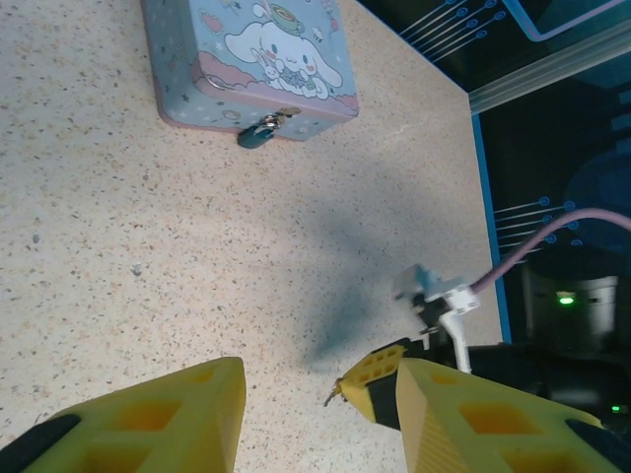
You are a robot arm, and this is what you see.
[request] Roughly how far is the spot at pixel (133, 39) from the spot at pixel (313, 124) in the actual scene, in centimeters? Leave out the unit.
[reply] 16.7
[request] Depth of the spot at pixel (390, 349) from the viewer, in centimeters? Leave out the unit.
[reply] 33.2
[request] Answer this for the image: the spot at pixel (147, 198) closer to the camera than the spot at pixel (313, 124)? True or false?
[reply] True
[request] Camera distance of the spot at pixel (467, 361), in centimeters? Leave out the unit.
[reply] 28.0
[request] how far is it the spot at pixel (113, 157) to the spot at pixel (171, 307)
Report lengths in centimeters. Leave out the unit.
[reply] 11.9
[request] What distance is the spot at pixel (113, 157) from the camera at, in centimeters? Leave out the unit.
[reply] 27.9
